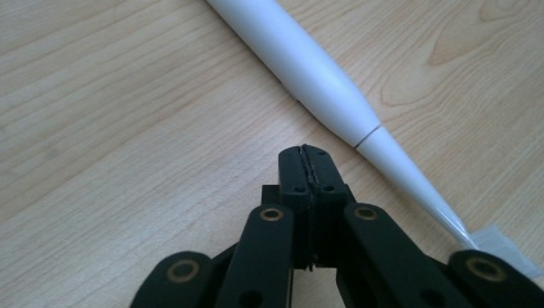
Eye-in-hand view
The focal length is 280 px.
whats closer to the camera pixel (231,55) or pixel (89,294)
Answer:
Pixel (89,294)
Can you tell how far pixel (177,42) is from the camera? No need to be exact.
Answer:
Approximately 15 cm
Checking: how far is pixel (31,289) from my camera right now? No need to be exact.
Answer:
Approximately 10 cm
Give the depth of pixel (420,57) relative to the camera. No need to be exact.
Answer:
Approximately 16 cm
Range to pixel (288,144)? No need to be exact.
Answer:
Approximately 13 cm
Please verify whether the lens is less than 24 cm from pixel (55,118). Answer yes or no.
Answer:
Yes
